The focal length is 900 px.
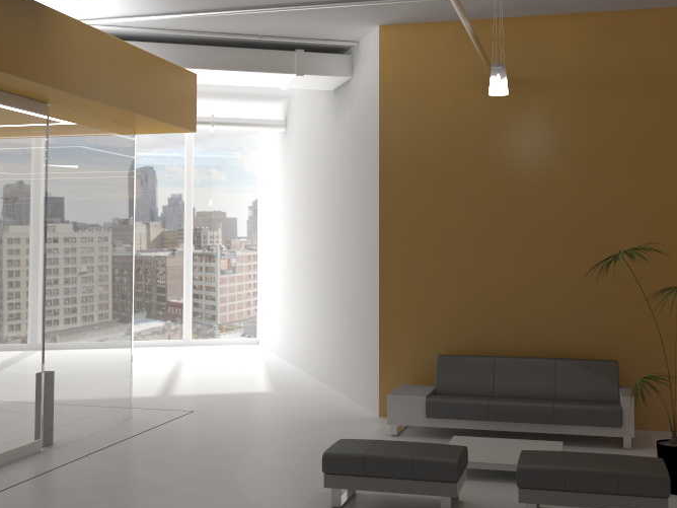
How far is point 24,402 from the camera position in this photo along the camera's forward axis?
830 cm

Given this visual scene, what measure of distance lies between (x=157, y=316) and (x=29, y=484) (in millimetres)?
10322

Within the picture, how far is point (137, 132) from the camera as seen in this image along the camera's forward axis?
34.9ft

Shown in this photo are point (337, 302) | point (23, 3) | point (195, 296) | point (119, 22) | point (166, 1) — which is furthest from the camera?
point (195, 296)

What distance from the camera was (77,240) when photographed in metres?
9.09

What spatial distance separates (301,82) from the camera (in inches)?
465

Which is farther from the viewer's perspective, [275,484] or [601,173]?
[601,173]

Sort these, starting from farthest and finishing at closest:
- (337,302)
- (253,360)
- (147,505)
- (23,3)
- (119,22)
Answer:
(253,360), (337,302), (119,22), (23,3), (147,505)

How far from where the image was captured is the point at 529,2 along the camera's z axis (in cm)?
932

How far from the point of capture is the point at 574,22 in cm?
974

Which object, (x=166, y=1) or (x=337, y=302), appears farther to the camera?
(x=337, y=302)

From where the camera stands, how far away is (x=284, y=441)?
29.6 ft

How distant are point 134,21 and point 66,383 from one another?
4139mm

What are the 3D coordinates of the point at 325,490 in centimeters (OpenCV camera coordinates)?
(-10, 186, 721)

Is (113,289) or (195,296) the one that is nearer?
(113,289)

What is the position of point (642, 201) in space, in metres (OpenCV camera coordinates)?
(3.25, -0.56, 9.57)

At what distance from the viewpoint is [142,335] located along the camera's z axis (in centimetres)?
1757

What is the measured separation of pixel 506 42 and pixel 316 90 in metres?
4.06

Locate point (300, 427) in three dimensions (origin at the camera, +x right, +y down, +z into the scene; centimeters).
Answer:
(-41, 185, 972)

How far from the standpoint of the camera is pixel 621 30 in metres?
9.61

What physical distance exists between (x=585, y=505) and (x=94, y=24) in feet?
24.7

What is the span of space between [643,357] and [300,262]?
6226 mm

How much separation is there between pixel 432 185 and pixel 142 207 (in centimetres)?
886
